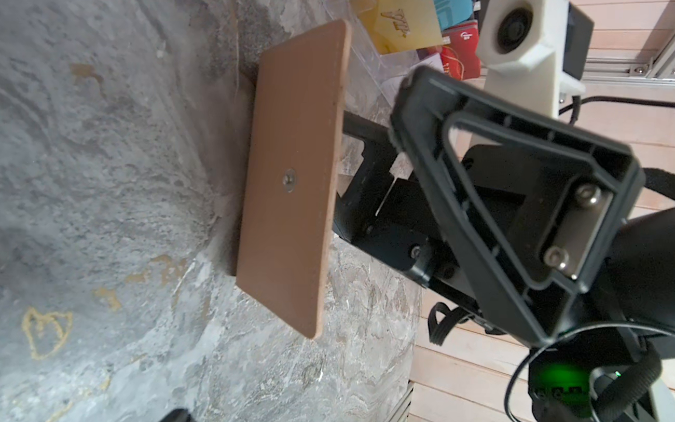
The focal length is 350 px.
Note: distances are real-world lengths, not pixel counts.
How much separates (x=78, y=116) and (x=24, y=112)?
13 millimetres

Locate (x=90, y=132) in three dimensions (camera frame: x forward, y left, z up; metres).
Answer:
(0.117, 0.077, 0.023)

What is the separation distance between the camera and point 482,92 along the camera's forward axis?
0.299 feet

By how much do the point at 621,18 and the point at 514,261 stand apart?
0.80m

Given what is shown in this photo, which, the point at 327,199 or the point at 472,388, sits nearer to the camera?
the point at 327,199

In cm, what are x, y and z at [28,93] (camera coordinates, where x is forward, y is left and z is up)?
(10.2, 8.3, 3.0)

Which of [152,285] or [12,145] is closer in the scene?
[12,145]

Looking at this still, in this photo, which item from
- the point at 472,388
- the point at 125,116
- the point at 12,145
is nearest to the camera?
the point at 12,145

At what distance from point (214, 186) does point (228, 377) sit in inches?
3.95

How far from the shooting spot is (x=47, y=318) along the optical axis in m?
0.11

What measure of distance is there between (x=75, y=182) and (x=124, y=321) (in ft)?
0.17

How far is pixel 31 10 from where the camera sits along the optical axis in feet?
0.33

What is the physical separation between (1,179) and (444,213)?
118mm

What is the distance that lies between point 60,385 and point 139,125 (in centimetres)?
8.5

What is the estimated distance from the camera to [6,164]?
0.10 meters

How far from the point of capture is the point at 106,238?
0.414 feet

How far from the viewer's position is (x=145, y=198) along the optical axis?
0.448 ft

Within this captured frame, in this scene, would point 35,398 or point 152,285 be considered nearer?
point 35,398

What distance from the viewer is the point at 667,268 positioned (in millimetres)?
153

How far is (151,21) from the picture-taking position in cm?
12.9

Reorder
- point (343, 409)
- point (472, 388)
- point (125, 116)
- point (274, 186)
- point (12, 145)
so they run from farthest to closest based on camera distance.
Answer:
point (472, 388) > point (343, 409) > point (274, 186) > point (125, 116) > point (12, 145)

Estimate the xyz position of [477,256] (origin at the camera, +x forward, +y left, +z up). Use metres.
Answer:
(0.096, -0.040, -0.012)

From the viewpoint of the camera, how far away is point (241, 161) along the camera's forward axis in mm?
179
